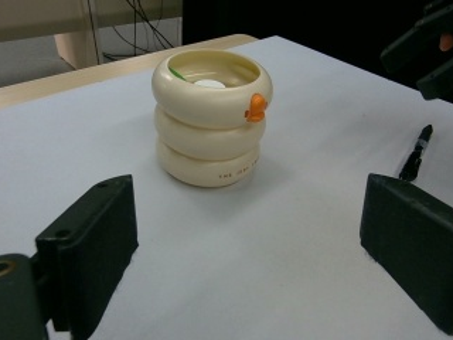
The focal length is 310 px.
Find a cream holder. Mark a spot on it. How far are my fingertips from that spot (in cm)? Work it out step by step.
Where the fingertips would meet: pixel (252, 187), depth ≈ 11.2 cm
Cream holder: pixel (208, 116), depth ≈ 23.0 cm
Forward = object depth - fingertip depth = 23.0 - 11.2 = 11.8 cm
Right of the fingertips ≈ -2.2 cm
Down from the fingertips ≈ -4.6 cm
Straight-line distance = √(forward² + right² + down²) = √(11.8² + (-2.2)² + (-4.6)²) = 12.9 cm
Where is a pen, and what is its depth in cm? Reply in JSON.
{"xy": [409, 172], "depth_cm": 32.2}
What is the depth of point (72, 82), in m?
0.455
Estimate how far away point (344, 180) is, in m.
0.314
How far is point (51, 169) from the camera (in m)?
0.285
